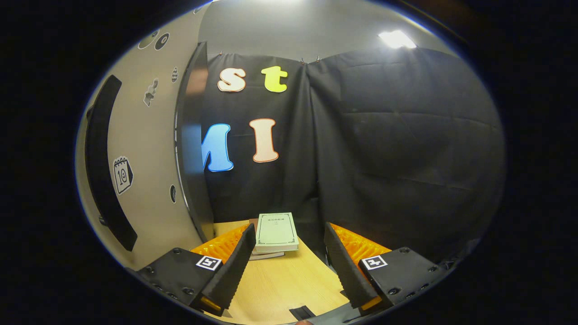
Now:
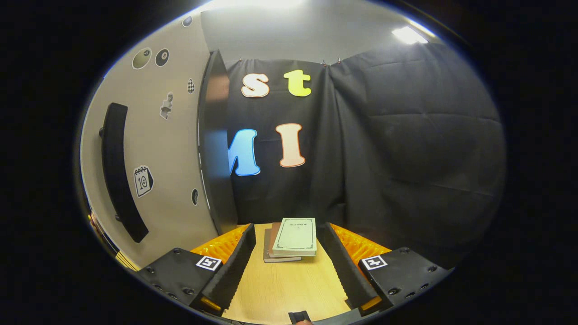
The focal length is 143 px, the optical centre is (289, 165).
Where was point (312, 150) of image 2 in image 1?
[285, 145]
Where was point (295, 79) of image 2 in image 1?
[272, 75]
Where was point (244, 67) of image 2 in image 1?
[223, 61]
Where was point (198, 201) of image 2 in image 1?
[177, 198]
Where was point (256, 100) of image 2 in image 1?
[231, 94]
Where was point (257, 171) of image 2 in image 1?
[230, 167]
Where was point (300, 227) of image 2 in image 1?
[278, 222]
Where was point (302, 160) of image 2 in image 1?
[275, 155]
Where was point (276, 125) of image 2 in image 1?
[250, 120]
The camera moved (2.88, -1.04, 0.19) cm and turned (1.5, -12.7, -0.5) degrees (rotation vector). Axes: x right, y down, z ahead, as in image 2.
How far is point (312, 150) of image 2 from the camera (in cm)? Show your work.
Same point in image 1: (285, 145)
Lens distortion: small
With the camera's turn undone = (285, 145) rotated by (-1.5, 12.7, 0.5) degrees = (317, 149)
Disparity in x = 317 − 312 = 5 px, too small to triangulate
Depth by eye ≈ 89.9 cm
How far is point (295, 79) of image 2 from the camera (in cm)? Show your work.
Same point in image 1: (272, 75)
Lens distortion: too large to triangulate
Depth by eye ≈ 86.0 cm
